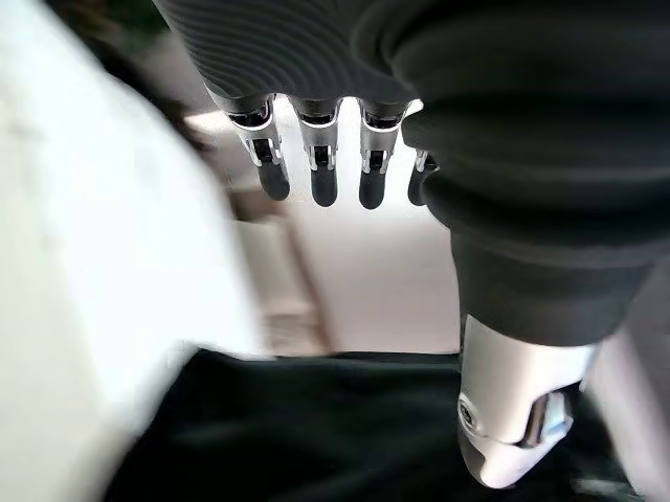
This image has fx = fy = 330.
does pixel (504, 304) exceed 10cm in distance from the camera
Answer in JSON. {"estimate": false}
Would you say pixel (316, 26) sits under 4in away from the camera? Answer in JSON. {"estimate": true}
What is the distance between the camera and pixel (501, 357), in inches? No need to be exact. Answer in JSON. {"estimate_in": 3}
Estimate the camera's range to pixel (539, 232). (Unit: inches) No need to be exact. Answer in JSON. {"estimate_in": 2}
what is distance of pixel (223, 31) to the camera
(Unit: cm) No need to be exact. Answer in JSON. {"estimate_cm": 7}
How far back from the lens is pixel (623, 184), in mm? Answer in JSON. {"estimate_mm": 49}
